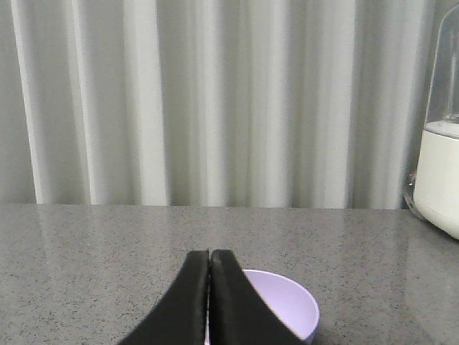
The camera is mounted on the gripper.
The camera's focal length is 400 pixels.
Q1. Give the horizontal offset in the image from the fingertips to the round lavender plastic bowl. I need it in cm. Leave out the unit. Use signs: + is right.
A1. +7.7

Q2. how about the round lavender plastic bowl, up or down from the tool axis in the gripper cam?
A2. down

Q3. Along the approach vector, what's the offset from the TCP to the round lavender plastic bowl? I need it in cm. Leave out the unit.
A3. 23.4

